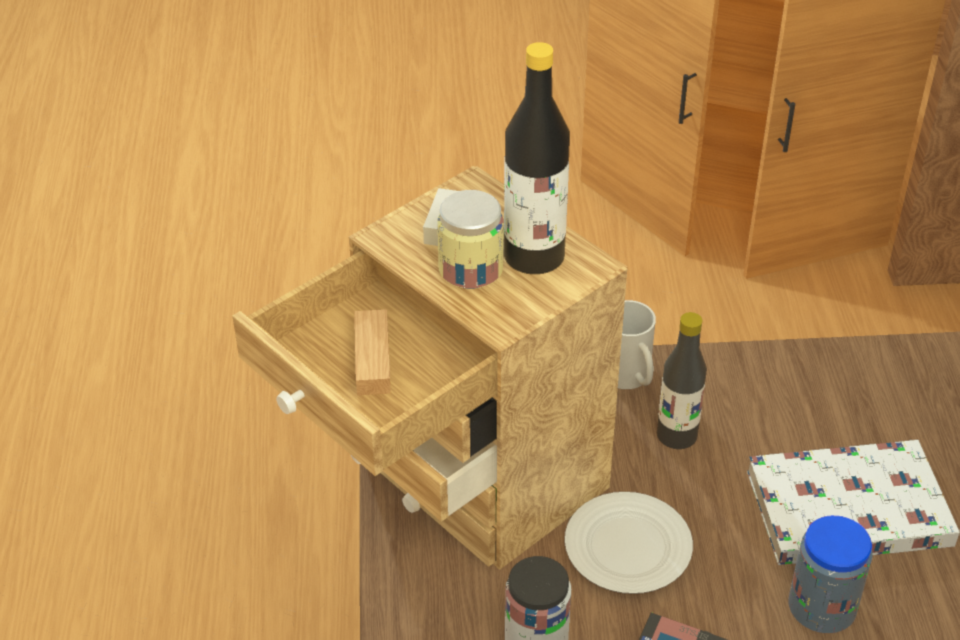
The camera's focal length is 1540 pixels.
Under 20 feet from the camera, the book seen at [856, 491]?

Yes.

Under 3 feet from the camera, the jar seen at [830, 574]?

No.

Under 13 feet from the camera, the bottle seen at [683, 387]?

Yes.

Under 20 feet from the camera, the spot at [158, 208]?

Yes.

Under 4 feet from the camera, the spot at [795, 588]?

No.

